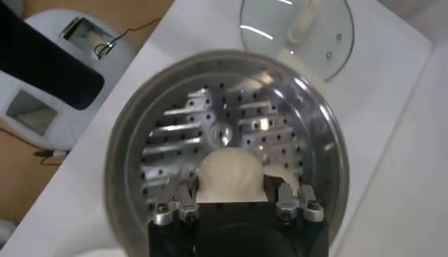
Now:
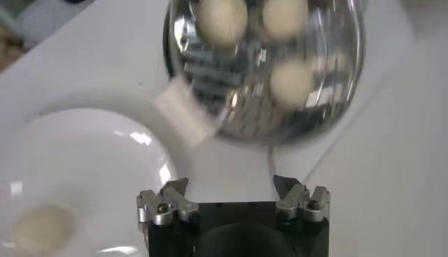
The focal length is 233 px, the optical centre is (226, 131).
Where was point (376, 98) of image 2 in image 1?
[398, 137]
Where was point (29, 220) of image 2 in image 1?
out of view
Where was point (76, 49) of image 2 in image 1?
[66, 194]
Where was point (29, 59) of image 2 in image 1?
[27, 216]
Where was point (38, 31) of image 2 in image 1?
[62, 140]
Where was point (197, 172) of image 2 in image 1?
out of view
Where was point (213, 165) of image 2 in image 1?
out of view
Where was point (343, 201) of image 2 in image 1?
out of view
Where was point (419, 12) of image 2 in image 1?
[423, 25]
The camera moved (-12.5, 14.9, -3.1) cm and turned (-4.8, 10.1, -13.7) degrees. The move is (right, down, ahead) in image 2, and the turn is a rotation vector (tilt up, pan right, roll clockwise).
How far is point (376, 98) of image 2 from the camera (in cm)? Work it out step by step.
Match in image 1: (398, 137)
Lens distortion: small
Without the rotation = (398, 137) rotated by (4.8, -10.1, 13.7) degrees = (338, 150)
Disparity in y = 150 - 98 = 52 px
Pixels from centre = 150 - 131 = 19 px
Depth = (focal length * move down - pixels from centre * move ahead) / disparity = (233 * 14.9 - 19 * (-3.1)) / 52 = (3471.7 - (-58.9)) / 52 = 3530.6 / 52 = 67.9 cm
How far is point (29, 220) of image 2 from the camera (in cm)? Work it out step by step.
Match in image 1: out of view, so can't triangulate
Depth by eye ≈ 39.7 cm
